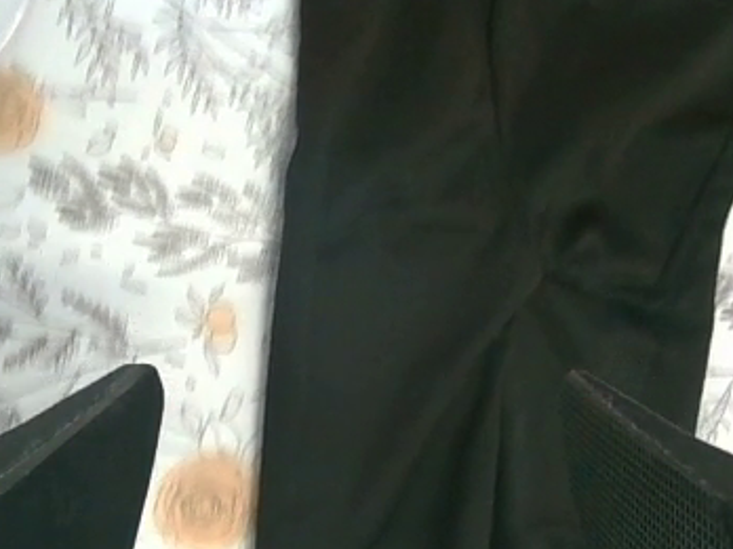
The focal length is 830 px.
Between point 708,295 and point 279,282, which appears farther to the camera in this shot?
point 708,295

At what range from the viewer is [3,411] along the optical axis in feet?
0.94

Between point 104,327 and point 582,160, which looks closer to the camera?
point 104,327

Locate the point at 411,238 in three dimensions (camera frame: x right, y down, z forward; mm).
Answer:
(18, -14, 326)

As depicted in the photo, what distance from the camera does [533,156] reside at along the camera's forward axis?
34.1 centimetres

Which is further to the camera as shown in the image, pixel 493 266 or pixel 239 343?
pixel 493 266

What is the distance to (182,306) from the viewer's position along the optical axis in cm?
30.2

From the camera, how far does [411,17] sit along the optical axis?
12.54 inches

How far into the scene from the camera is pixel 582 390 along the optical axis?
0.14 metres

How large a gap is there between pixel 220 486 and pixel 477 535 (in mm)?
109

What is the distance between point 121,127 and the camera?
290mm

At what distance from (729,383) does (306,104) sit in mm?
237

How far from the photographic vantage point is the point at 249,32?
301 mm

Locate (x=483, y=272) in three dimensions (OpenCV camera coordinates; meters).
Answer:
(0.047, -0.001, 0.336)

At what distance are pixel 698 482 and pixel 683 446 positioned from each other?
0.01 meters

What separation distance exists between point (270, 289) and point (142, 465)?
0.17 meters

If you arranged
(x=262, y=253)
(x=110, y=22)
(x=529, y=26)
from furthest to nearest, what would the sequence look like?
(x=529, y=26)
(x=262, y=253)
(x=110, y=22)

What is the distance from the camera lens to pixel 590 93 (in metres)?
0.35

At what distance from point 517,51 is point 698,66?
8.7 cm

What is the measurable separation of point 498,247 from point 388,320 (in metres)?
0.06

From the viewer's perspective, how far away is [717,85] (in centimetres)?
36.3

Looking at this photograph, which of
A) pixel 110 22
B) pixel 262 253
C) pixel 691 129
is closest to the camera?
pixel 110 22

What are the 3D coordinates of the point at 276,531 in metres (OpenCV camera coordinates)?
(-0.035, 0.100, 0.320)
